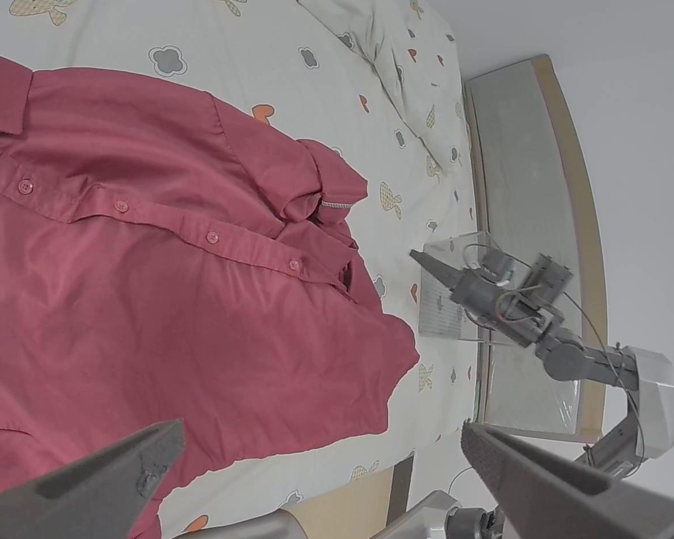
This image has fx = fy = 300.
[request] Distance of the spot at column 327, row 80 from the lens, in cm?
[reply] 47.9 cm, roughly.
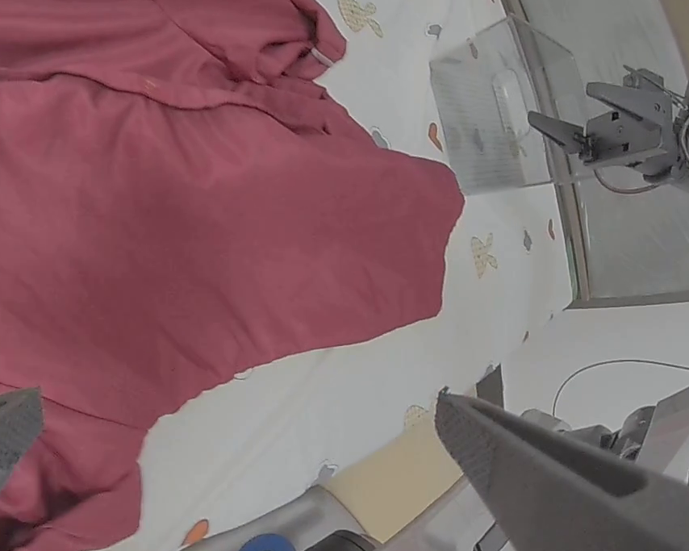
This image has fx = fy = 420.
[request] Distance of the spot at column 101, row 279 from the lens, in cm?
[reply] 25.0 cm, roughly.
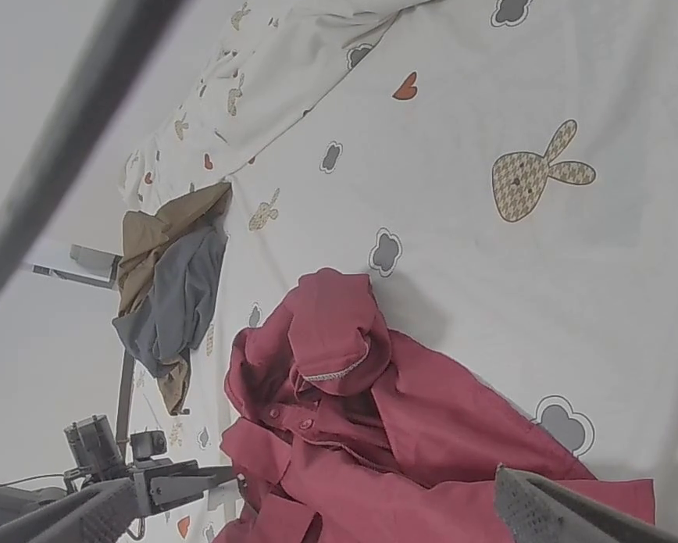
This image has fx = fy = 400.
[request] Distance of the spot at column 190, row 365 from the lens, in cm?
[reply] 79.0 cm, roughly.
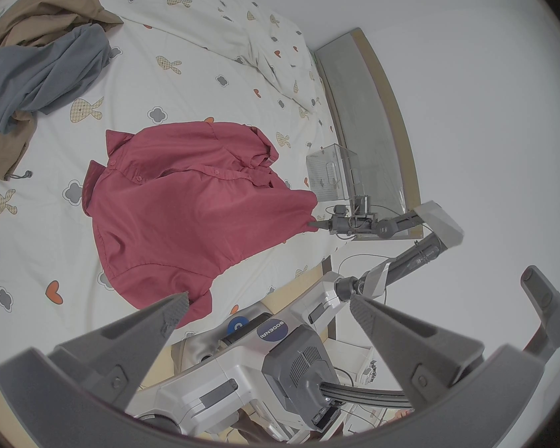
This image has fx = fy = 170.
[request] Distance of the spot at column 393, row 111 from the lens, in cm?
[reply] 81.1 cm, roughly.
